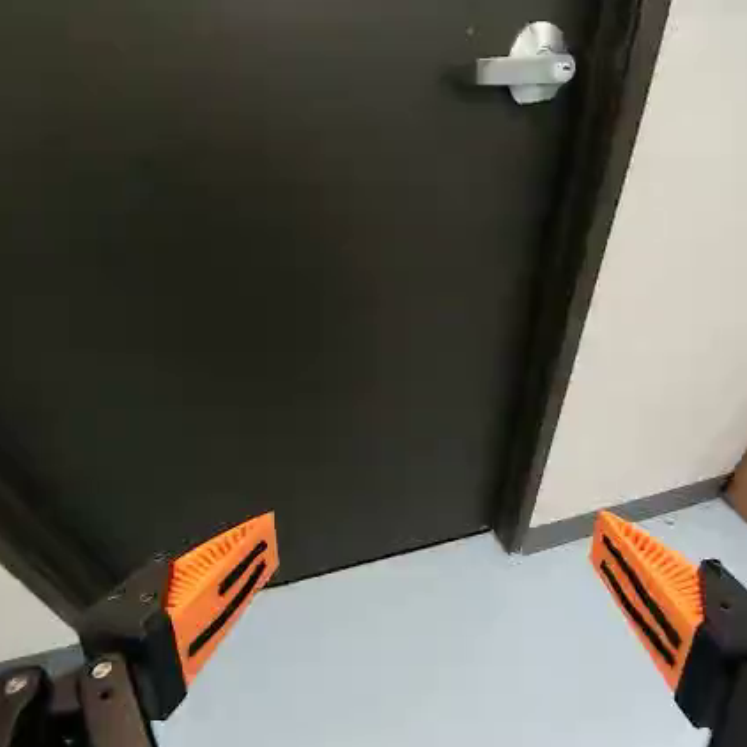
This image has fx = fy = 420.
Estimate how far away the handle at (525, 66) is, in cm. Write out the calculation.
Real size ≈ 7.9 cm
Endpoints: (511, 46), (550, 100)
Size in pixels = √((550 − 511)² + (100 − 46)²) = 67 px
Distance = focal length × real size / size in pixels = 420 × 7.9 / 67 = 49.5 cm
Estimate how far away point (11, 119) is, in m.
0.420
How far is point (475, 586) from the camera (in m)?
1.027
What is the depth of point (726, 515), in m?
1.205
